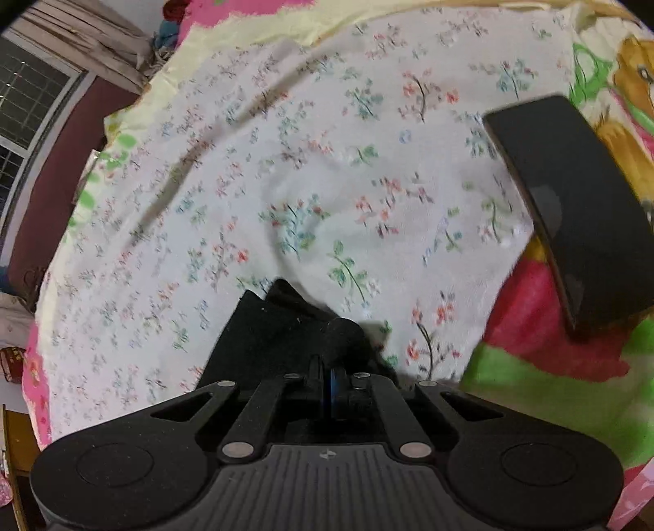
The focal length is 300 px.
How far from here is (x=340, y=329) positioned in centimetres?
14.2

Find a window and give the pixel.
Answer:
[24,106]

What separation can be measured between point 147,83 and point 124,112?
0.28 meters

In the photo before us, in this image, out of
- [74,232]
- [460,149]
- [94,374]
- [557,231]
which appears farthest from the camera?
[74,232]

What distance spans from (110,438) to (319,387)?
6.7 cm

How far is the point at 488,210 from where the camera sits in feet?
0.47

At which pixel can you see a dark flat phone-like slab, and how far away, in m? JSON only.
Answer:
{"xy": [580, 213], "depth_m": 0.120}

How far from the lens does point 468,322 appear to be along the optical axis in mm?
132

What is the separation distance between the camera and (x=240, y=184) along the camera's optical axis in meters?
0.26

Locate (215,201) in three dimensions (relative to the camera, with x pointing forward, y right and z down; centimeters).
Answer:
(27.2, -11.2, -8.1)

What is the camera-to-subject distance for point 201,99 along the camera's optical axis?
38.1 cm

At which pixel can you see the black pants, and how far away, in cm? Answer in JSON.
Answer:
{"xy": [285, 326], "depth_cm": 16.6}

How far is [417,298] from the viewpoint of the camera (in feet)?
0.49

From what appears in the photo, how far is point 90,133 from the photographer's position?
1230 mm

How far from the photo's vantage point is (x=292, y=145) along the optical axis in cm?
23.8

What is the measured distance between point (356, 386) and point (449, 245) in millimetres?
92

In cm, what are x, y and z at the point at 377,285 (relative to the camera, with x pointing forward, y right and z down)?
(16.6, 2.6, 0.0)

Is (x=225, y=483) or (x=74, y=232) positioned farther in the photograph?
(x=74, y=232)

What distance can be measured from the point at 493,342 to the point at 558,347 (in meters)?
0.04

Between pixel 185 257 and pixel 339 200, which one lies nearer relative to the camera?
pixel 339 200

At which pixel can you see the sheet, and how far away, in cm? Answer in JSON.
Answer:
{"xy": [285, 163], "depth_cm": 23.0}
